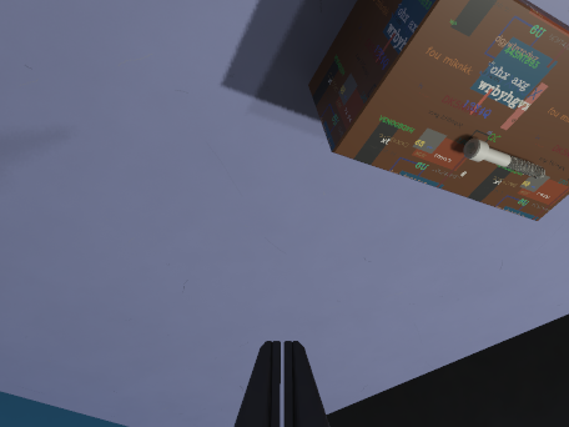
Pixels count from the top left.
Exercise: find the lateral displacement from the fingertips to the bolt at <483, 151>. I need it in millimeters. Roughly 86 mm right for the bolt at <483, 151>.
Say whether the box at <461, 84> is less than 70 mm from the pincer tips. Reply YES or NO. NO.
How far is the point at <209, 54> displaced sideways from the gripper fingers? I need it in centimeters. 3.6 cm left, more or less.
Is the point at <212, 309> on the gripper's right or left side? Left, as far as I can tell.
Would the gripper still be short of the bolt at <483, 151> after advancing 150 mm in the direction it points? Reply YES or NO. NO.
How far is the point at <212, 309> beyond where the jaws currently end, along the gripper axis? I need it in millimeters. 173 mm forward.
